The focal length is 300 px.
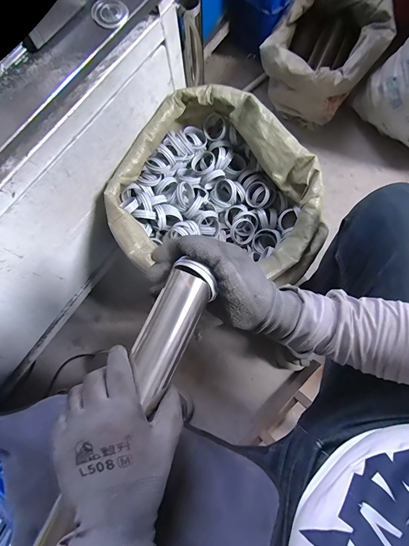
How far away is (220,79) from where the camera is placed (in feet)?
3.646

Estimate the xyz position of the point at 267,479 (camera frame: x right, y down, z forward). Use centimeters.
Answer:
(8.1, 26.5, 38.3)

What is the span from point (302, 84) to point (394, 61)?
0.792ft

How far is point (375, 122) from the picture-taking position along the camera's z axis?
932mm

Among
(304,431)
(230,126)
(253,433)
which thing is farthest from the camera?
(253,433)

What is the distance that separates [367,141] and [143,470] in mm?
1097

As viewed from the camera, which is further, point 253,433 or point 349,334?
point 253,433

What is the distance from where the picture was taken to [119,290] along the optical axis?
0.906 metres

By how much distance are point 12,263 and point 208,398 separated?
572 millimetres

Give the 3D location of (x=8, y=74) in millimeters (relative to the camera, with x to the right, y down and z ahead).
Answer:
(-275, -279, 425)

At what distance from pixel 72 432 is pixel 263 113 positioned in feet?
2.058

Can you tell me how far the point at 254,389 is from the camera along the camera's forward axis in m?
0.810

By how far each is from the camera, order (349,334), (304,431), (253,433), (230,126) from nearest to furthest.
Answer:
(349,334)
(304,431)
(230,126)
(253,433)

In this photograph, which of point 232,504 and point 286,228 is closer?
point 232,504

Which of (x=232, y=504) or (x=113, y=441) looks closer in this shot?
(x=113, y=441)

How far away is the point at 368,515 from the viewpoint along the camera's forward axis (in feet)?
0.864

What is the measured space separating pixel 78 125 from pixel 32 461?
1.529ft

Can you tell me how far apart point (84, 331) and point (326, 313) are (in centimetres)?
71.0

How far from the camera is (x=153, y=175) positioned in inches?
26.49

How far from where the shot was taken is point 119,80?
0.496 meters

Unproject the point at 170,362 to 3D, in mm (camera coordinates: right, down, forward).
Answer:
(-37, 98, 330)

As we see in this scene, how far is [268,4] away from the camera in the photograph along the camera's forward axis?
90.4 centimetres

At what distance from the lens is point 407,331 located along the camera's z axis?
0.324m
